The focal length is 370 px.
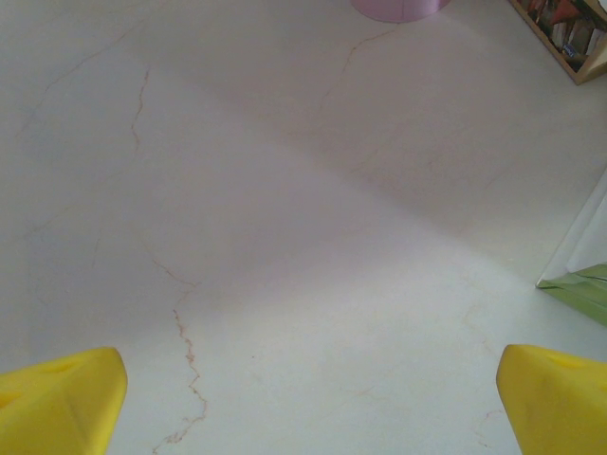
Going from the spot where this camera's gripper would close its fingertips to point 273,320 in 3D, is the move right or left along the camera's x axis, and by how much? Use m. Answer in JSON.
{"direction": "left", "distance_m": 0.024}

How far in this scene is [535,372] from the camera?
0.079 m

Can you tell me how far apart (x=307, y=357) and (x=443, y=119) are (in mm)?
210

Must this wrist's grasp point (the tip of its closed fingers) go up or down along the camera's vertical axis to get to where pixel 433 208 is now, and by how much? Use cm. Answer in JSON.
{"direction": "up", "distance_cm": 4.9}

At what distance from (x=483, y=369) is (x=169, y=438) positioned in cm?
22.8

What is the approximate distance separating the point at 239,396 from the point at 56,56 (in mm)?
417

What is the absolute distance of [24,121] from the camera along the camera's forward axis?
398mm

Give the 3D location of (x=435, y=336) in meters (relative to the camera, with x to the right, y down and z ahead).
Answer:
(0.089, 0.074, 0.252)

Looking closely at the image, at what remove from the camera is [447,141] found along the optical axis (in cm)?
28.7

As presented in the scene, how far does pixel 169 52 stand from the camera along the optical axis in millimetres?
377

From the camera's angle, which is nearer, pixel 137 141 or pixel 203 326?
pixel 203 326

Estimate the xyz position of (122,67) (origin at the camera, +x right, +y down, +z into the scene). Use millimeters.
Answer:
(-189, -167, 386)

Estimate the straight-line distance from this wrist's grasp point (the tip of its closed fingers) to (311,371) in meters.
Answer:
0.183

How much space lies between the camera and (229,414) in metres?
0.268

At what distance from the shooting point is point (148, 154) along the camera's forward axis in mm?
348

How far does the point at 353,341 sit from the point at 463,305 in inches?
3.12

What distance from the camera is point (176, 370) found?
0.937 feet

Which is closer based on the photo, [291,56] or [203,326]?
[203,326]

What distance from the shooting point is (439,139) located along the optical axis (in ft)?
0.947

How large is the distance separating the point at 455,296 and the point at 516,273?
4.3cm

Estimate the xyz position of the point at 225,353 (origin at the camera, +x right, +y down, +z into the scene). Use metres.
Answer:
(-0.060, 0.095, 0.281)

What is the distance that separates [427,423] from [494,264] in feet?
0.376

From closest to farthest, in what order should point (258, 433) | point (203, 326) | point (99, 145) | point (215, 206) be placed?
point (258, 433), point (203, 326), point (215, 206), point (99, 145)

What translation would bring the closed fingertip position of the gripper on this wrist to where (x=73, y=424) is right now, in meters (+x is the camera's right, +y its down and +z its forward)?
(-0.049, 0.006, -0.018)

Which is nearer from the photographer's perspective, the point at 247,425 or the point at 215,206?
the point at 247,425

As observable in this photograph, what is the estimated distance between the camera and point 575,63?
269mm

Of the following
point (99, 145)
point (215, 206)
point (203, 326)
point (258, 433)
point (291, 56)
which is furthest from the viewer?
point (99, 145)
